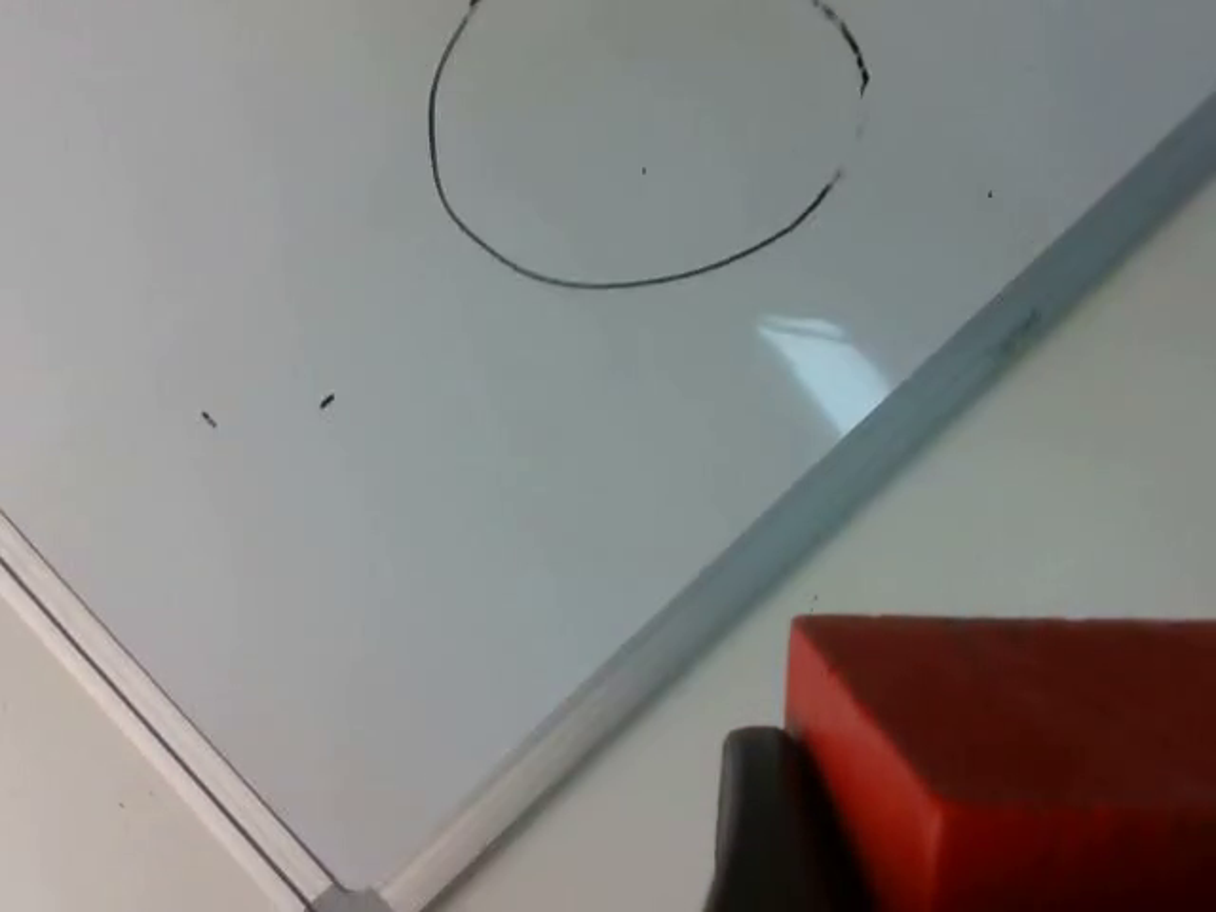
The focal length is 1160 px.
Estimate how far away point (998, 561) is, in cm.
38.6
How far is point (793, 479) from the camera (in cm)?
38.3
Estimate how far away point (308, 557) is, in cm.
37.3
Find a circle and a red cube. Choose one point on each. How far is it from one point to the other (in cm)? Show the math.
Circle: at (646, 154), depth ≈ 39.1 cm
Red cube: at (1007, 762), depth ≈ 8.5 cm
Gap in the image plane ≈ 13.0 cm
Depth gap = 39.1 - 8.5 = 30.6 cm
Straight-line distance = √(gap in the image plane² + depth gap²) = √(13.0² + 30.6²) = 33.2 cm
